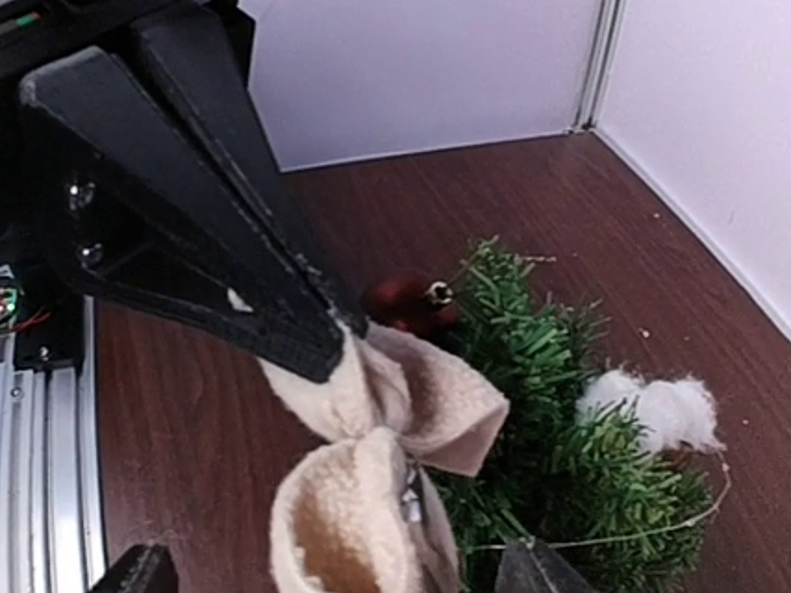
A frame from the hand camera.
- A point further along the ray from the white cotton tuft at (x=675, y=412) past the beige burlap bow at (x=399, y=403) lies on which side of the beige burlap bow at (x=399, y=403), right or left?
- Left.
- If the white cotton tuft at (x=675, y=412) and the beige burlap bow at (x=399, y=403) swapped places, which way would the white cotton tuft at (x=675, y=412) have to move across the image, left or right?
- Left.
- Suppose the lens is sharp at the distance of the white cotton tuft at (x=675, y=412). Is the beige burlap bow at (x=399, y=403) blurry from being behind the focus or in front of the focus?
- In front of the focus.
